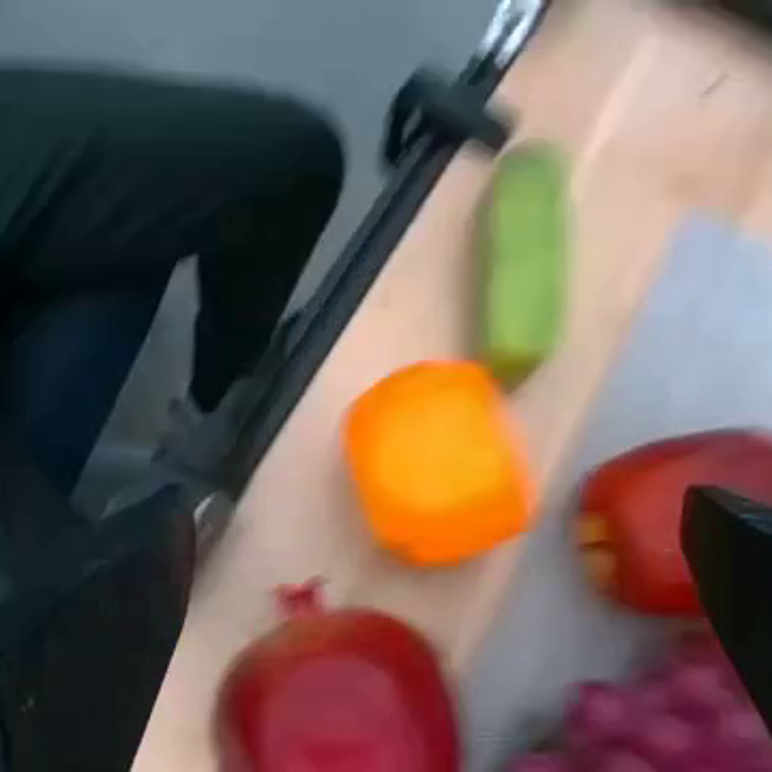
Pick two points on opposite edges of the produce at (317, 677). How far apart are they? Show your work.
Real size ≈ 6.9 cm
Edges: (226, 677), (442, 677)
Size in the image = 442 − 226 = 216 px
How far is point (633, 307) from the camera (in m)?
0.341
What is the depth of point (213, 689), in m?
0.257
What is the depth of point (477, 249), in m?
0.341
